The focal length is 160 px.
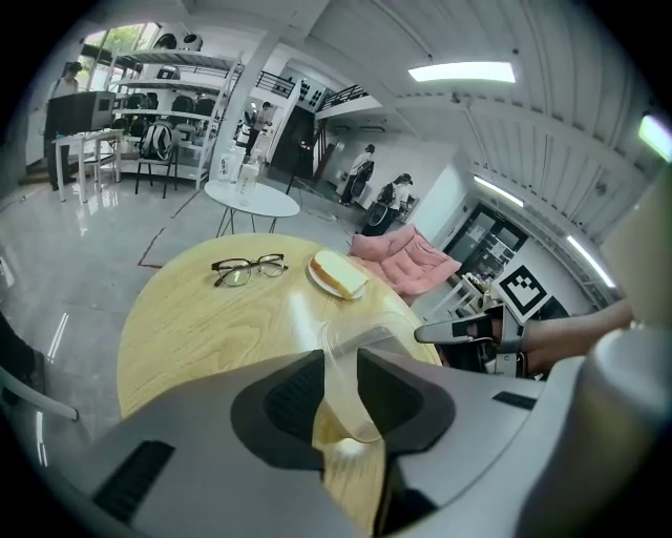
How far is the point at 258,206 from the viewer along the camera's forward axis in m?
0.626

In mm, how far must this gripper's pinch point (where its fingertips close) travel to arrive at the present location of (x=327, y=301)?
206

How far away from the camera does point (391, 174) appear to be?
3.605 metres

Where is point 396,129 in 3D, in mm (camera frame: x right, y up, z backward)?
(1539, 3778, -3250)

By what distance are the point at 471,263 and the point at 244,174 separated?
18.974 ft

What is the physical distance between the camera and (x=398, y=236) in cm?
142.6

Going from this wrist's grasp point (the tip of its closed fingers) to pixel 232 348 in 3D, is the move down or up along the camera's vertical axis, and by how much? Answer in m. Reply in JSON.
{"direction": "down", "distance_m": 0.042}

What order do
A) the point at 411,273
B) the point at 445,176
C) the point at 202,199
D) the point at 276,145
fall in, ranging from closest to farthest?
the point at 411,273 < the point at 202,199 < the point at 445,176 < the point at 276,145

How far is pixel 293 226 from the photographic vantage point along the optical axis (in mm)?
2193

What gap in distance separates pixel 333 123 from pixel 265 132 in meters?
2.361

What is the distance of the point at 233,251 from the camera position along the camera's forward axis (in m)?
0.289

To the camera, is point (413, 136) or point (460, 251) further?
point (460, 251)

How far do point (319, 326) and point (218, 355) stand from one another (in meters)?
0.156

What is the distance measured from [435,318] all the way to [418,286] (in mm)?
1618

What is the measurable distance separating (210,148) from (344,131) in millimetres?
4994

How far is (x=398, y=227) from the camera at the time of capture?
3509 mm

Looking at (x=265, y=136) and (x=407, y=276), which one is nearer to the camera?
(x=407, y=276)

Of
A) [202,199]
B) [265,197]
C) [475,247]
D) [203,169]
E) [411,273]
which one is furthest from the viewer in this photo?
[475,247]

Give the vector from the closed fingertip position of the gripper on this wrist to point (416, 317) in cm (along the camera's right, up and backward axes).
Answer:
(22.1, -8.2, -32.1)

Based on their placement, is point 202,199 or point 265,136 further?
point 265,136

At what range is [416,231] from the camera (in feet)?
4.789

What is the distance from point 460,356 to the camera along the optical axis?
173 millimetres

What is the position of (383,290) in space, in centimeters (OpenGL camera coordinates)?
(13.6, -5.6, -46.4)

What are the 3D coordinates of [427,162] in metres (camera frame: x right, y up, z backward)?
(2.005, 2.459, -2.875)

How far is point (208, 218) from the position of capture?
1.450 meters

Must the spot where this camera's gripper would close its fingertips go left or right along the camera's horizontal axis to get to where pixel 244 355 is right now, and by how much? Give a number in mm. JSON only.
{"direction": "left", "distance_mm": 125}

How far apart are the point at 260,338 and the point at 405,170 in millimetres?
4361
